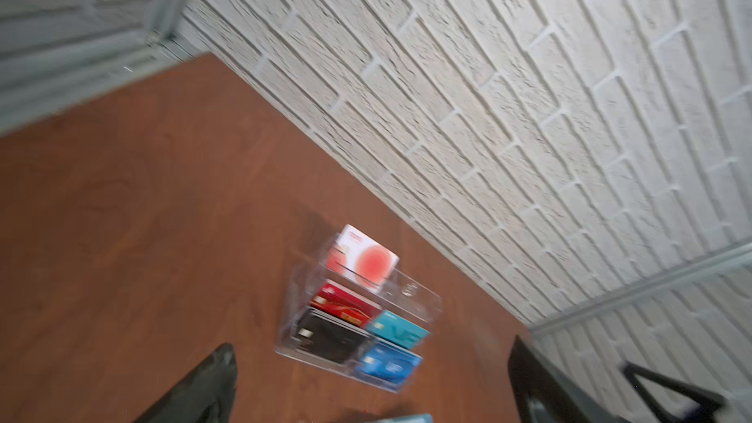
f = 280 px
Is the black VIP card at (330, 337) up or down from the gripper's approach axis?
down
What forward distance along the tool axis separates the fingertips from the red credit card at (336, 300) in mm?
177 mm
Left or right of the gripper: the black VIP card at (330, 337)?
left
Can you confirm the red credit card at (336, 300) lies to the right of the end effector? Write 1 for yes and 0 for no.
0
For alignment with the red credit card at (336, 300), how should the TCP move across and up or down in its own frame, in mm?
left by 41 mm, down by 157 mm
